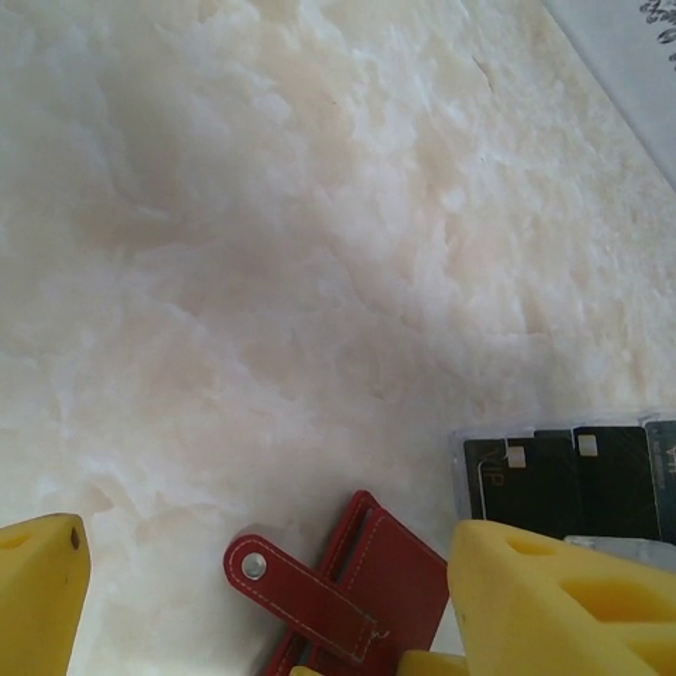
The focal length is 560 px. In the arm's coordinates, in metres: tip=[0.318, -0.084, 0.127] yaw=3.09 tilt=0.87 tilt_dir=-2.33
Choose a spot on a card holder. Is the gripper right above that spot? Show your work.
Card holder: at (387, 571)
Going straight down, the gripper lands at: (58, 487)
Offset right in the image: about 0.139 m
Offset up in the image: about -0.041 m
Image right, in the arm's axes = (cos(yaw), sin(yaw)) = (cos(3.09), sin(3.09)) = (-0.999, 0.052)
Image up, in the arm's axes = (-sin(yaw), cos(yaw)) = (-0.052, -0.999)
Move = offset right * image right + offset up * image up = 0.139 * (-0.999, 0.052) + (-0.041) * (-0.052, -0.999) = (-0.137, 0.048) m
New position = tip + move = (0.318, -0.084) + (-0.137, 0.048) = (0.181, -0.036) m
Distance to move = sqrt((-0.137)^2 + 0.048^2) = 0.145 m
Lined up (within 0.02 m)? 0.145 >= 0.02, so no
